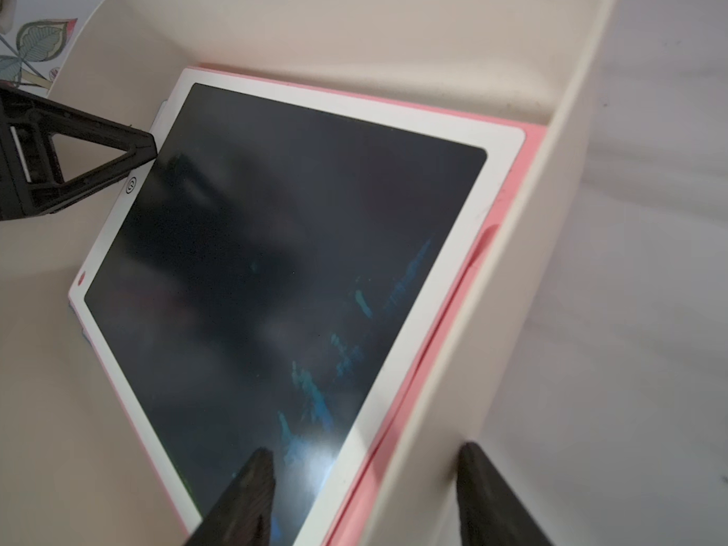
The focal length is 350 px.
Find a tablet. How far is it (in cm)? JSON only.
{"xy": [265, 284], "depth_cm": 15.7}
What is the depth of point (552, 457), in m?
0.111
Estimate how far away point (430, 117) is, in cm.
12.9
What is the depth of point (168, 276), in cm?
20.0
